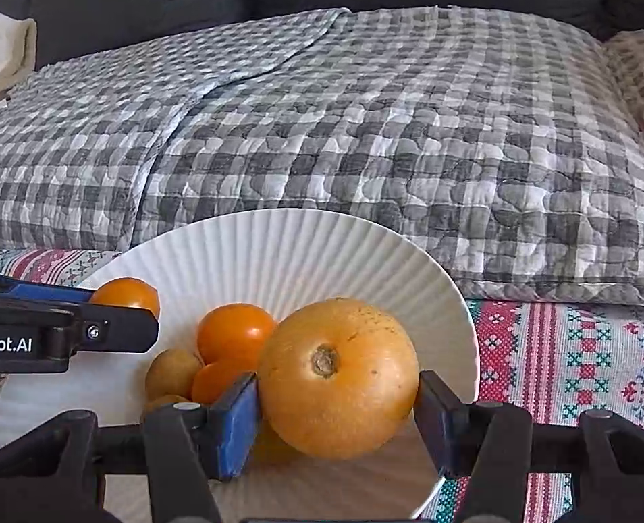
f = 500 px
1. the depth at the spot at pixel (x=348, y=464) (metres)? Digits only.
0.165
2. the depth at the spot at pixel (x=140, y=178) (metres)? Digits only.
0.330
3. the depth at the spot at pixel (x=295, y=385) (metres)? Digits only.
0.126
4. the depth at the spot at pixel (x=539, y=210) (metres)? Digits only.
0.230
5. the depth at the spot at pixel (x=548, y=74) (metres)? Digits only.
0.372
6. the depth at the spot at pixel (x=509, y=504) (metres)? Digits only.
0.060
